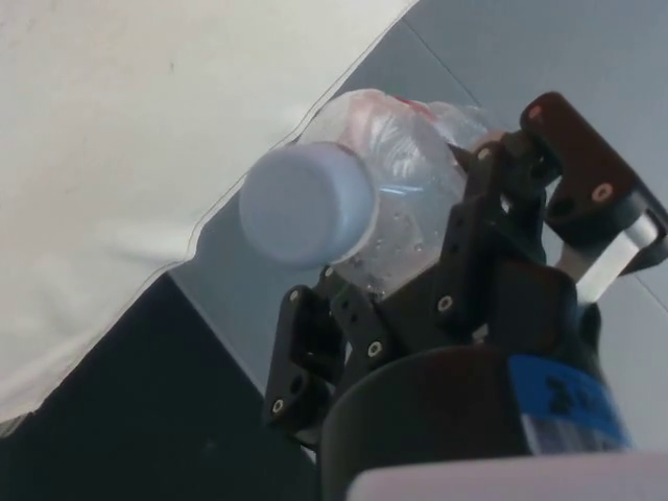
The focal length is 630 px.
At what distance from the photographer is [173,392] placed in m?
1.293

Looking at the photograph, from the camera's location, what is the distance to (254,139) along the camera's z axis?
67.7 centimetres

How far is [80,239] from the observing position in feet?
1.969

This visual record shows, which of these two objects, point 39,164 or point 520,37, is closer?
point 39,164

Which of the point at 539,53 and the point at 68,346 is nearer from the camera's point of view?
the point at 68,346

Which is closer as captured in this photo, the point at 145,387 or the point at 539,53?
the point at 539,53

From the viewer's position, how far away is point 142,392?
123.6 cm

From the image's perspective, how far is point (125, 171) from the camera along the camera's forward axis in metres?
0.550

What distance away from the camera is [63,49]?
37.8 cm

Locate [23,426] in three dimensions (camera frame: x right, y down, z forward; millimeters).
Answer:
(-506, 267, 1037)

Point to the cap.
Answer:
(305, 206)

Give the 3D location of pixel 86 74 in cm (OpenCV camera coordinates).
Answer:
(-16.0, -12.0, 41.1)

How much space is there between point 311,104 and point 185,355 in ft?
2.733

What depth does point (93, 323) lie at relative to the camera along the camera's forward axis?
2.677ft

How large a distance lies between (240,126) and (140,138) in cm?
13.0

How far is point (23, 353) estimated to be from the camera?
0.741 metres

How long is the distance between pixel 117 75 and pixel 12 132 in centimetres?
7.7

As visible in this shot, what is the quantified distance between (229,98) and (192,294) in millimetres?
1006
